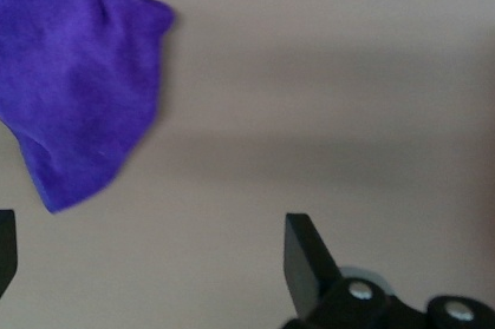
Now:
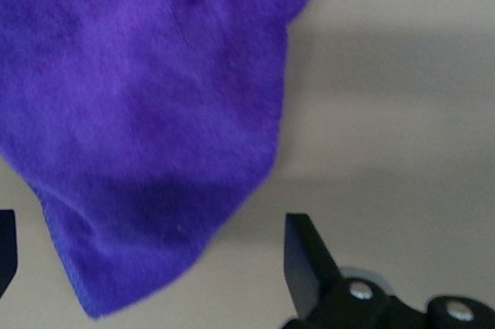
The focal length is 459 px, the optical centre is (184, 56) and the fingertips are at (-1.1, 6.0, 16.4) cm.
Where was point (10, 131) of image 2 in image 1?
[0, 96]
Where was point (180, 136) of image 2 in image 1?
[100, 96]
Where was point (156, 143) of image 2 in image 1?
[86, 100]
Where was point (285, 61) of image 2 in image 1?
[159, 55]
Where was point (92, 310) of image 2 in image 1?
[51, 208]
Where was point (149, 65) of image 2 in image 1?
[81, 57]
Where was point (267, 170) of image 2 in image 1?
[152, 118]
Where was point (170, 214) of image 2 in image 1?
[96, 144]
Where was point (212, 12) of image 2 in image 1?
[115, 28]
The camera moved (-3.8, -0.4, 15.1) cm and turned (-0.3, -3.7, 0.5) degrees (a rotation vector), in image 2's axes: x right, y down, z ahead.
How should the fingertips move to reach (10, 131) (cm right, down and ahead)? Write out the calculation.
Same point in image 1: (0, 96)
Lens distortion: small
Corrected for the turn = (0, 96) rotated by (0.3, 3.7, -0.5) degrees = (34, 94)
Shift in y = 94 - 131 = -37 px
Pixels from centre = 94 - 56 = 38 px
Depth = (focal length * move down - pixels from centre * move ahead) / shift = (459 * (-0.4) - 38 * 15.1) / (-37) = (-183.6 - 573.8) / (-37) = -757.4 / (-37) = 20.5 cm
Right of the camera = (x - centre x) * depth / focal length = (10 - 184) * 20.5 / 459 = -7.8 cm
Down from the camera = (y - centre y) * depth / focal length = (131 - 56) * 20.5 / 459 = 3.3 cm
From the fingertips = (right, down, depth) - fingertips = (-7.8, 3.3, 20.5) - (-1.1, 6.0, 16.4) = (-6.7, -2.7, 4.1) cm
If I closed now, would that point be between the fingertips? no
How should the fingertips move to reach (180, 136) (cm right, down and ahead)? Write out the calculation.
Same point in image 1: (100, 96)
Lens distortion: small
Corrected for the turn = (100, 96) rotated by (0.3, 3.7, -0.5) degrees = (131, 94)
Shift in x = 131 - 180 = -49 px
Pixels from centre = 131 - 184 = -53 px
Depth = (focal length * move right - pixels from centre * move ahead) / shift = (459 * (-3.8) - (-53) * 15.1) / (-49) = (-1744.2 - (-800.3)) / (-49) = -943.9 / (-49) = 19.3 cm
Right of the camera = (x - centre x) * depth / focal length = (180 - 184) * 19.3 / 459 = -0.2 cm
Down from the camera = (y - centre y) * depth / focal length = (136 - 56) * 19.3 / 459 = 3.4 cm
From the fingertips = (right, down, depth) - fingertips = (-0.2, 3.4, 19.3) - (-1.1, 6.0, 16.4) = (0.9, -2.6, 2.9) cm
If I closed now, would that point be between the fingertips? no
